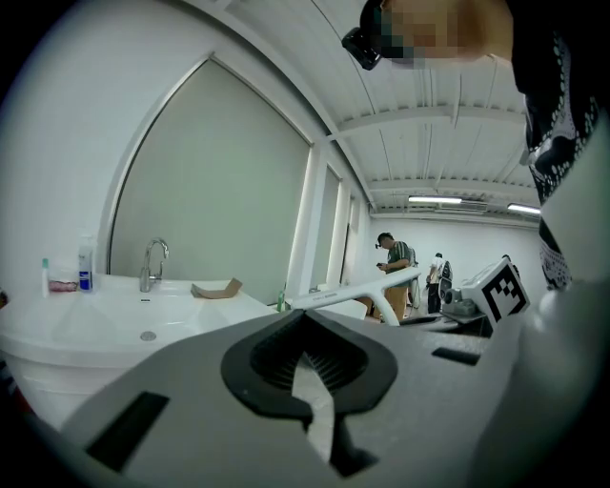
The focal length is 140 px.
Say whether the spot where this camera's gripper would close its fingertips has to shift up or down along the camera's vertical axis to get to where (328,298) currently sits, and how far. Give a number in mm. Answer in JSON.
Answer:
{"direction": "down", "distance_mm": 24}

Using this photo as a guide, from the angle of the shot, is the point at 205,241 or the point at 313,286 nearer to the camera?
the point at 205,241

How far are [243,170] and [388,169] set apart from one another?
7.605 ft

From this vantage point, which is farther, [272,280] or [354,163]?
[354,163]

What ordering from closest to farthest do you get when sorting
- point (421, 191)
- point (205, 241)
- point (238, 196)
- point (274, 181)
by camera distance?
point (205, 241), point (238, 196), point (274, 181), point (421, 191)

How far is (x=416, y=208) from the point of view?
2.847 meters

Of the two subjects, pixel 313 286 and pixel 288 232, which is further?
pixel 313 286

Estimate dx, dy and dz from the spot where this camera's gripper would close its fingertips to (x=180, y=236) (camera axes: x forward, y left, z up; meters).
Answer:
(0.632, 0.789, 0.091)

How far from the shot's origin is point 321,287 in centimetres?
225.5

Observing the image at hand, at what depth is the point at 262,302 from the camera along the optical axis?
1.360 metres

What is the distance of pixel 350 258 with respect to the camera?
2.795m

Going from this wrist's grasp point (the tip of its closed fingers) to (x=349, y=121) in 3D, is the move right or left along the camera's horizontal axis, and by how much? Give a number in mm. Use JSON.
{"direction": "right", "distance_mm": 536}

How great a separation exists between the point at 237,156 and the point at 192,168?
367 millimetres

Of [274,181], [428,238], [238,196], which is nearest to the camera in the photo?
[238,196]

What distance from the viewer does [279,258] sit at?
58.28 inches

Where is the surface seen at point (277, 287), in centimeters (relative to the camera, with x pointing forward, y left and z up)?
(151.1, 29.1, -48.5)

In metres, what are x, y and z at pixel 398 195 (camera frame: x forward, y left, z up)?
(2.686, -2.023, 1.011)

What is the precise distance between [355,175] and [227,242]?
2.385 m

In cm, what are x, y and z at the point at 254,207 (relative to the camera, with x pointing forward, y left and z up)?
(117.0, 42.3, 30.4)

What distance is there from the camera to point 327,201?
2058 mm

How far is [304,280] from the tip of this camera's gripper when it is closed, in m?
1.504

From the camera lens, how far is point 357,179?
8.147 ft

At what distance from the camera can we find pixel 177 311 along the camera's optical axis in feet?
1.420

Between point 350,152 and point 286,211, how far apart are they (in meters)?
1.254

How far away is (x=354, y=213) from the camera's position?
9.056 feet

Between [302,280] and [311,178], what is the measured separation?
115.4 centimetres

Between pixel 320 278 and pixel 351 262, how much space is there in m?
0.911
